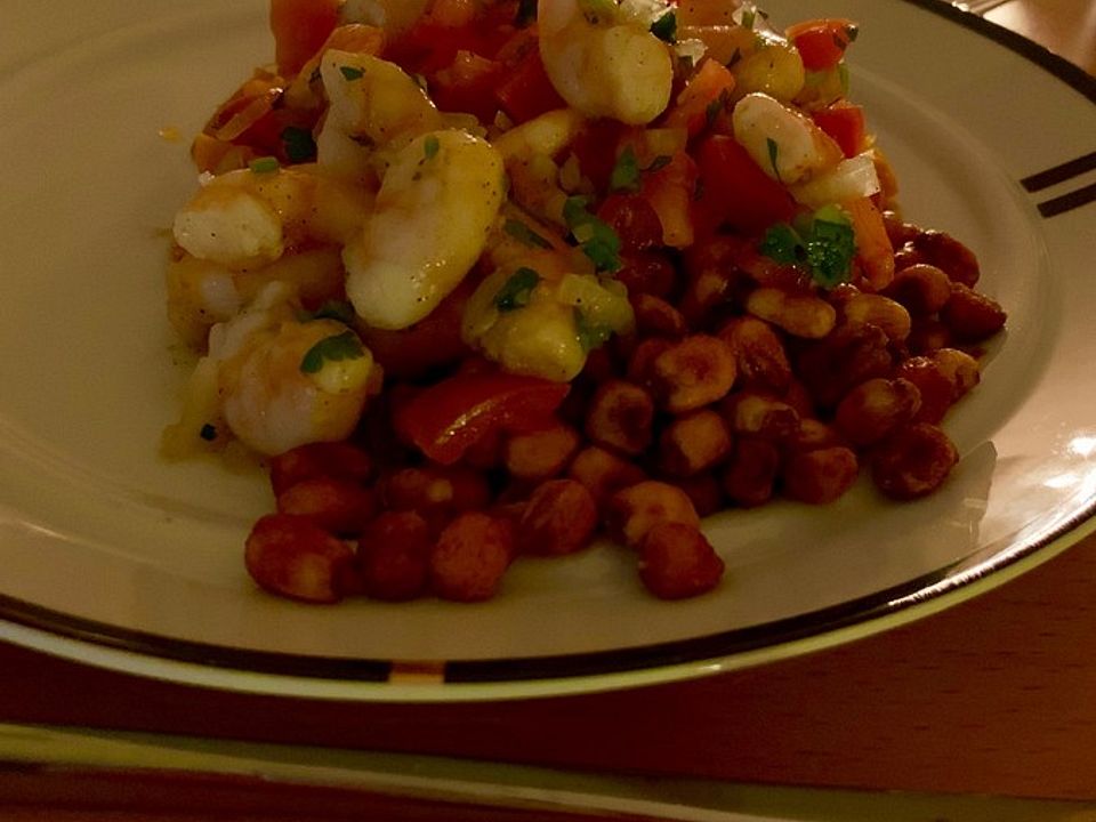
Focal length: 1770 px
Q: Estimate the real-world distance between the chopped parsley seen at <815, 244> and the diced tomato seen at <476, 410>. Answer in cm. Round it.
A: About 7 centimetres.
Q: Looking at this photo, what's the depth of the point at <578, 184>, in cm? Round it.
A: About 33 centimetres.
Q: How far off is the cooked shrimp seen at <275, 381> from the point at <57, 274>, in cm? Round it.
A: About 7 centimetres.
